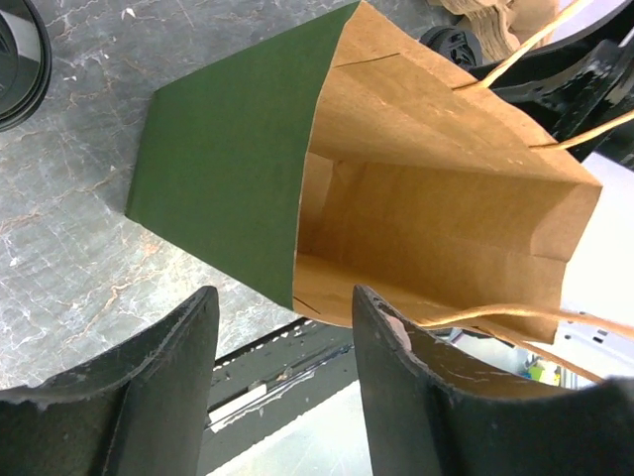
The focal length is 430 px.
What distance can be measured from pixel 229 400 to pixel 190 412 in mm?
384

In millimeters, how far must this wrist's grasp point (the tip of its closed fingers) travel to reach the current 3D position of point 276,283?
7

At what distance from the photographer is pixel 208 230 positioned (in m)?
0.21

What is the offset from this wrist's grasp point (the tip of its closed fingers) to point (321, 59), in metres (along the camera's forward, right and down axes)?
(0.003, 0.013, -0.082)

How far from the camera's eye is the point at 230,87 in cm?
21.7

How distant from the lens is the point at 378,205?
0.36 metres

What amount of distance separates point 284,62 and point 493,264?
0.19 m

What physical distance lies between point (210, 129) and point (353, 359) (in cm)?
40.2

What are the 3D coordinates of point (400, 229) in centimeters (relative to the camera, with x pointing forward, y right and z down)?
(34.5, 6.6, -0.7)

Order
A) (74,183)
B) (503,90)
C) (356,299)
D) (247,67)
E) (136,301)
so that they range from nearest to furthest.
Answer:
(356,299), (247,67), (503,90), (74,183), (136,301)

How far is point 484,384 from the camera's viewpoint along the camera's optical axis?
0.07 meters

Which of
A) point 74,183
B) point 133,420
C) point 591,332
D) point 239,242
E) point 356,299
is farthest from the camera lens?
point 591,332

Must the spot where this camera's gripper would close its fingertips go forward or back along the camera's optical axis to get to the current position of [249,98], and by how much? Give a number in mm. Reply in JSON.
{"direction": "forward", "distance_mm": 47}

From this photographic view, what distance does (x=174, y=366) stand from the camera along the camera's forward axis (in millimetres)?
89

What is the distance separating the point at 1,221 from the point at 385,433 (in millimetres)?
337

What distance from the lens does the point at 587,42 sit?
0.28 metres

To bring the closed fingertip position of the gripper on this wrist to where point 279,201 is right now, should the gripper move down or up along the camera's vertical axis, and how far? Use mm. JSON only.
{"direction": "up", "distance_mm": 32}

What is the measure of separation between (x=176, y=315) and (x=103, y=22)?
0.32 meters

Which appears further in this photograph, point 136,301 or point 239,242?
point 136,301

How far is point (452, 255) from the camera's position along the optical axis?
30.8 cm

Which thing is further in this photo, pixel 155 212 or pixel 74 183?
pixel 74 183

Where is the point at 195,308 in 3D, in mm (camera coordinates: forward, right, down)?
(112, -32, 19)

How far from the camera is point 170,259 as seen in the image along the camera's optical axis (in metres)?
0.39

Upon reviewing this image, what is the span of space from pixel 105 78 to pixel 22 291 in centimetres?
18.3

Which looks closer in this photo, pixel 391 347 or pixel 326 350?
pixel 391 347

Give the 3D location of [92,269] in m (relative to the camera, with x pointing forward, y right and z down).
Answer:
(0.354, -0.192, 0.027)

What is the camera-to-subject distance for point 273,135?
169 millimetres
